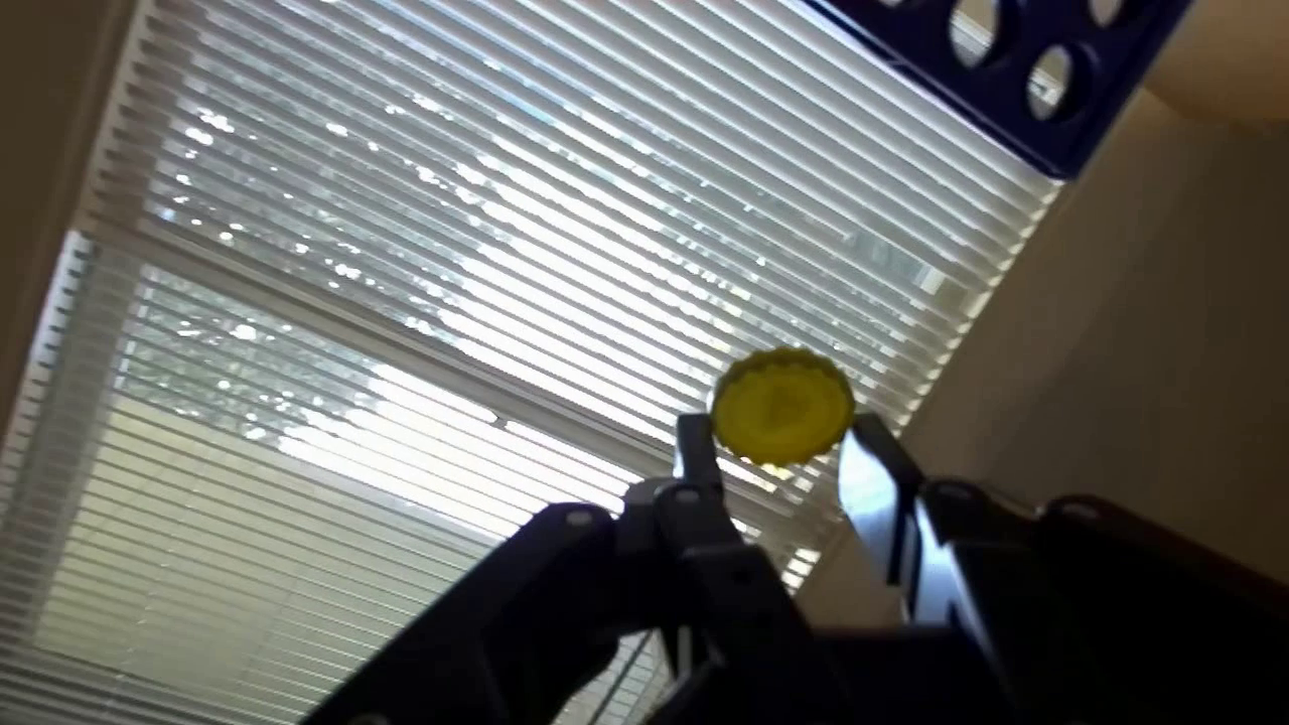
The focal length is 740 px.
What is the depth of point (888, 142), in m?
0.824
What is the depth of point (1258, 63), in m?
0.627
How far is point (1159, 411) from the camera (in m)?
0.844
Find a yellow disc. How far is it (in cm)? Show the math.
Pixel: (780, 396)
Opposite edges: (711, 406), (854, 406)
Apparent size = 854 - 711 = 143 px
True size ≈ 3.1 cm
Depth = focal length * true size / apparent size = 740 * 3.1 / 143 = 16.0 cm
